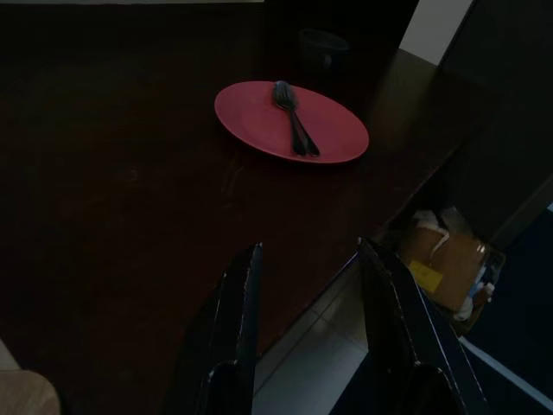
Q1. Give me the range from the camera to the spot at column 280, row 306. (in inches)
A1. 11.1 inches.

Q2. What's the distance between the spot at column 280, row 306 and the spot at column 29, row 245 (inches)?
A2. 7.8 inches.

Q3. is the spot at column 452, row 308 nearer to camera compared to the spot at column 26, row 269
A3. No.

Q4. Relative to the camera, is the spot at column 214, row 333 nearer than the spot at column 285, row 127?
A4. Yes.

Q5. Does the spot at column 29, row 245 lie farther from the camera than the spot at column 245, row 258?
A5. Yes.

